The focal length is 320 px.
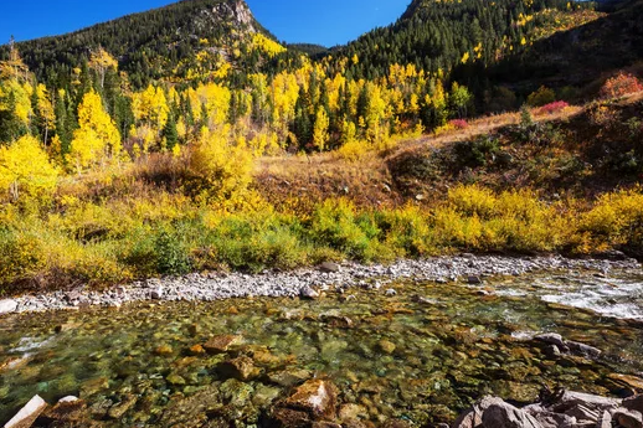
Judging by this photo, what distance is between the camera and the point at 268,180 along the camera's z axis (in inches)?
656

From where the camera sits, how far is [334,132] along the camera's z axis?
75404mm

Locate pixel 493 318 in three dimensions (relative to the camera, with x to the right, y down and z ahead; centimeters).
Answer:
(315, 191, 627)

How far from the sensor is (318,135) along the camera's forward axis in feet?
222

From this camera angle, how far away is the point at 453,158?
17.9 metres

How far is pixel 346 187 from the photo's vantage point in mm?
16430

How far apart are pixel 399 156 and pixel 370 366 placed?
610 inches

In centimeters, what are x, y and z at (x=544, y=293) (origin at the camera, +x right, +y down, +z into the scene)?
(500, 177, 771)

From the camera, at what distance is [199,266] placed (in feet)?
31.8

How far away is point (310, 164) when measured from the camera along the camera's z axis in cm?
1889

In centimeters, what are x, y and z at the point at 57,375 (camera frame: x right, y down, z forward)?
(-372, 226, 441)

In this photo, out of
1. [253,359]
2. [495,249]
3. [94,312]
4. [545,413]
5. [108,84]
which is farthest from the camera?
[108,84]

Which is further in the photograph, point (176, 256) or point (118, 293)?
point (176, 256)

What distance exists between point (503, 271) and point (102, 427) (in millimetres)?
10014

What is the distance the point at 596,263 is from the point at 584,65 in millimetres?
81298

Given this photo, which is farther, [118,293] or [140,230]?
[140,230]

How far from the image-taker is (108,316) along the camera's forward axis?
6738 millimetres

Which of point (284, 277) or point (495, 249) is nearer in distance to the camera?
point (284, 277)

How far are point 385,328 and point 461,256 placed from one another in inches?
257

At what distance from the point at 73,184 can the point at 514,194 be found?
68.5 ft

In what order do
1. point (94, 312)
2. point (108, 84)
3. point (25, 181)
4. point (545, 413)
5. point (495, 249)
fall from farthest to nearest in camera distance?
point (108, 84) → point (25, 181) → point (495, 249) → point (94, 312) → point (545, 413)

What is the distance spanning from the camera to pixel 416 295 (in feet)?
25.9

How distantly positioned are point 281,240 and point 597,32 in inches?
3959
